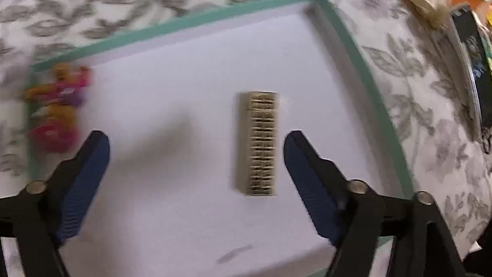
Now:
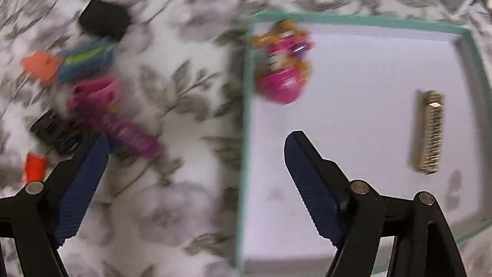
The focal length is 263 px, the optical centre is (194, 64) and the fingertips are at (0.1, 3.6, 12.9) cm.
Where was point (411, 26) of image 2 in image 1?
[226, 15]
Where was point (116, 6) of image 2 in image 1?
out of view
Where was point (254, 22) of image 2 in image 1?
[33, 73]
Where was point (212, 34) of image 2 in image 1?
[17, 90]
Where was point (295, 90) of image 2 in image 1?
[65, 138]
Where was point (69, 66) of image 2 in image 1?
out of view
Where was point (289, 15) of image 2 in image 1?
[71, 52]
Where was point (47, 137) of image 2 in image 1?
out of view
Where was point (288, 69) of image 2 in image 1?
[52, 119]
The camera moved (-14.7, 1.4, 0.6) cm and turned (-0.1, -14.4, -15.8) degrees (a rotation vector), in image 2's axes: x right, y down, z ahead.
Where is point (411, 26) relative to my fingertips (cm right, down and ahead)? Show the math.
In image 1: (226, 15)
Lens distortion: too large to triangulate
Depth ≈ 21.0 cm
Right of the camera ≈ 23.5 cm
Down from the camera ≈ -4.1 cm
Offset = (right, down, depth) - fingertips = (23.5, -4.1, 21.0) - (0.1, 3.6, 12.9) = (23.4, -7.7, 8.1) cm
Between the fingers? no
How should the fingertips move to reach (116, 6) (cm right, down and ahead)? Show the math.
In image 1: out of view, so can't triangulate
Depth ≈ 28.1 cm
Right of the camera ≈ -8.8 cm
Down from the camera ≈ -6.6 cm
Offset = (right, down, depth) - fingertips = (-8.8, -6.6, 28.1) - (0.1, 3.6, 12.9) = (-8.9, -10.2, 15.2) cm
Between the fingers? no
